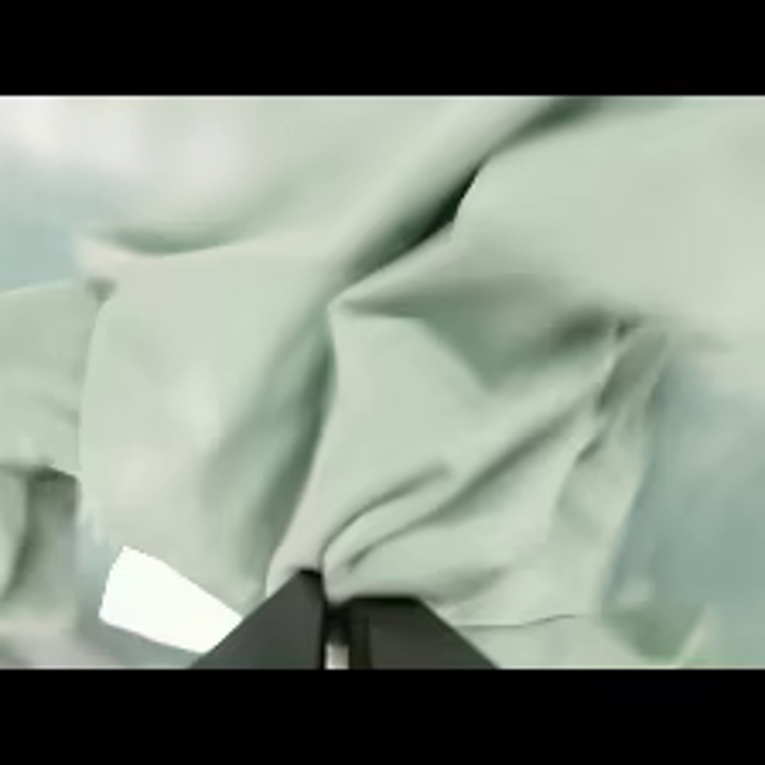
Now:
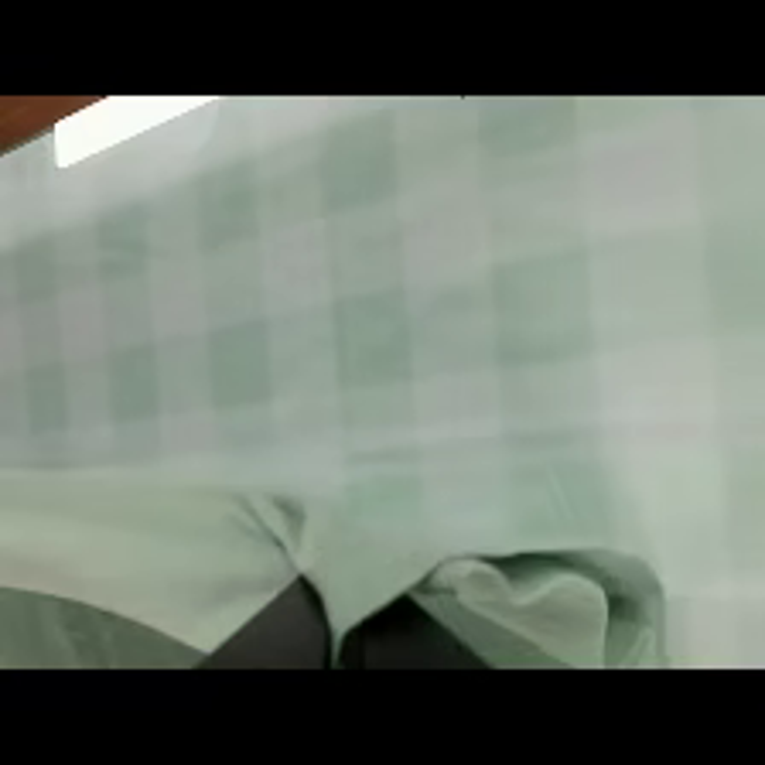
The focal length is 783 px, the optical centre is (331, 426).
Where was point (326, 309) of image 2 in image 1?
out of view
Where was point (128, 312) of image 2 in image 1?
out of view
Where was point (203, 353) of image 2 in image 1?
out of view
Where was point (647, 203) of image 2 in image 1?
out of view
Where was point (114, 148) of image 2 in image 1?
out of view
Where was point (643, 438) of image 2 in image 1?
out of view
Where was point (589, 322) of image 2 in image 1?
out of view
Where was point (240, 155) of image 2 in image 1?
out of view
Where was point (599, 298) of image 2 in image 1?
out of view
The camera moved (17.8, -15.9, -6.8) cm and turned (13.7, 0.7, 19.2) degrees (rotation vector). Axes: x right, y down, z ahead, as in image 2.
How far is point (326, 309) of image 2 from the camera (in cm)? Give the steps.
In image 1: out of view, so can't triangulate
Depth by eye ≈ 36.0 cm
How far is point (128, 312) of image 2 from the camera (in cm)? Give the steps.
In image 1: out of view, so can't triangulate
Depth by eye ≈ 43.2 cm
